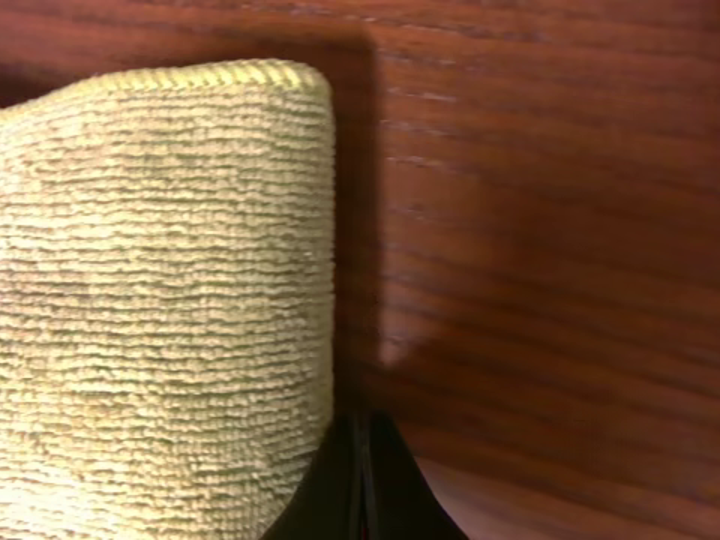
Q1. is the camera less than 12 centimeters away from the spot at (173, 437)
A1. Yep

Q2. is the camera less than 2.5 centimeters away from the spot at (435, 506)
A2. Nope

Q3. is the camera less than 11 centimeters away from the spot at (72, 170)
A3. Yep

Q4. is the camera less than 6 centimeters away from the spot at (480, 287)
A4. Nope

